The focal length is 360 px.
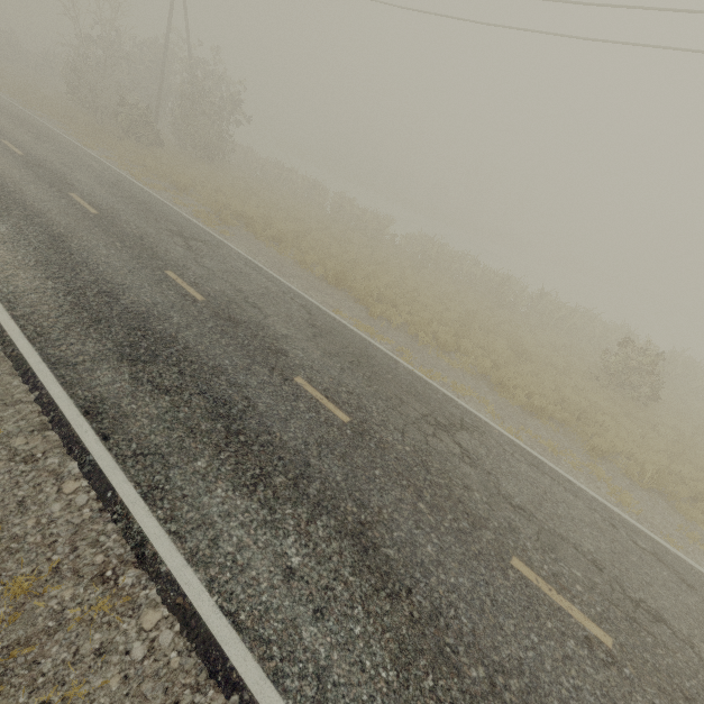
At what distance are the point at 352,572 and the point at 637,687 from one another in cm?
389

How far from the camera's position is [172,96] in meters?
30.6

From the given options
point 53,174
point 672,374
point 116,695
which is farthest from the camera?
point 672,374

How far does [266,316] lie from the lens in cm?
951

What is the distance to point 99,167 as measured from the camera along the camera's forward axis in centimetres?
1588

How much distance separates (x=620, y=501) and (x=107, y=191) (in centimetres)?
1880

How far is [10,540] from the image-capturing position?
3.87 metres

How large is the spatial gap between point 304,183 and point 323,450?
2603 cm

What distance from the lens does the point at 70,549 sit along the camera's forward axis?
157 inches

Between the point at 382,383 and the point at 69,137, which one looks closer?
the point at 382,383

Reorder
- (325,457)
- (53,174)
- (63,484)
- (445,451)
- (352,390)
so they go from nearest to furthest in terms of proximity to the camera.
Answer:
(63,484), (325,457), (445,451), (352,390), (53,174)

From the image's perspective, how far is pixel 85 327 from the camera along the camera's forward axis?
268 inches

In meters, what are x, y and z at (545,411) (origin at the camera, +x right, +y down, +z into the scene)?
(5.75, 1.77, 10.65)

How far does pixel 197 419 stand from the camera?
583 cm

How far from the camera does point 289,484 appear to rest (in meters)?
5.36

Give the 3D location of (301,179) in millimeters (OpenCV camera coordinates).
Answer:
(-3840, -13181, 27473)

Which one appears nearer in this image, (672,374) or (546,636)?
(546,636)

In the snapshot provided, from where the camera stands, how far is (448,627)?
4.39 meters

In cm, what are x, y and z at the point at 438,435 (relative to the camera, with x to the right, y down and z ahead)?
(185, 178, 766)

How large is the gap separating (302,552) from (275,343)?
4.95 meters

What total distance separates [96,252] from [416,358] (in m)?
9.14
